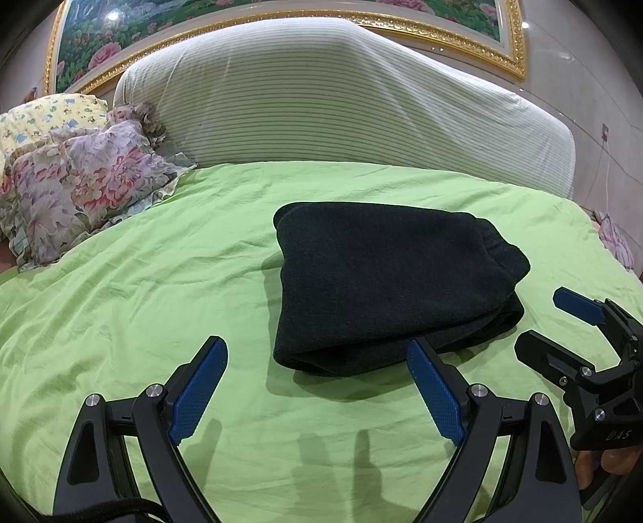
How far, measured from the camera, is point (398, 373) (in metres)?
0.176

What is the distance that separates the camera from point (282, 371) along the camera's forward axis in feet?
0.576

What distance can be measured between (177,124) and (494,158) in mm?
804

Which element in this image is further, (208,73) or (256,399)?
(208,73)

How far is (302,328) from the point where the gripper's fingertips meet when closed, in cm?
2.4

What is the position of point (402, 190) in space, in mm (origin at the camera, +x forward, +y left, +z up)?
(425, -159, 146)

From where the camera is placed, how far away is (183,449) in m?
0.117

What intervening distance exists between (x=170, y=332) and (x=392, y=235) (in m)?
0.219

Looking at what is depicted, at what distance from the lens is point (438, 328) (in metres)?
0.164

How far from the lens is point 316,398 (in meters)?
0.160

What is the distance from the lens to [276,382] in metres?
0.168

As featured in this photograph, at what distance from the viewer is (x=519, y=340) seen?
0.326 ft

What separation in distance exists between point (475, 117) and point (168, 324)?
2.405 ft

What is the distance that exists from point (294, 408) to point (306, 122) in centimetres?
49.9

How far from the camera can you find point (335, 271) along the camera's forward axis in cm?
17.7

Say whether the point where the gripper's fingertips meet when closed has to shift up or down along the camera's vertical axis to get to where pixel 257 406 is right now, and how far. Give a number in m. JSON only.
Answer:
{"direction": "down", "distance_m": 0.061}

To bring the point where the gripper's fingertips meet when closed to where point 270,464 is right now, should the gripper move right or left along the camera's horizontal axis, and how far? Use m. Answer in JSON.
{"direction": "left", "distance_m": 0.029}

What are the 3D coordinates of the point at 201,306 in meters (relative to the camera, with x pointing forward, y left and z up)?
(0.223, 0.112, -0.036)

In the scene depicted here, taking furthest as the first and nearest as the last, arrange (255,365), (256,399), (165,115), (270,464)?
1. (165,115)
2. (255,365)
3. (256,399)
4. (270,464)

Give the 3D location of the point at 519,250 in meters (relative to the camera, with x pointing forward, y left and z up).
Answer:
(0.186, -0.204, 0.019)

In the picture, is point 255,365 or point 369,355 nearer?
point 369,355

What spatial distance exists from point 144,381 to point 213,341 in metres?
0.117

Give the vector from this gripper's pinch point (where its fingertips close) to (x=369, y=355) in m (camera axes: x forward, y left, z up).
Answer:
(0.021, -0.035, -0.021)

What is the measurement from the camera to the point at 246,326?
208 mm

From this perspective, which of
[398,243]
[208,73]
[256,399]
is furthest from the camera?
[208,73]

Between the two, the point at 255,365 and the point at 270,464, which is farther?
the point at 255,365

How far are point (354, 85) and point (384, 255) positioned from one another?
0.420 metres
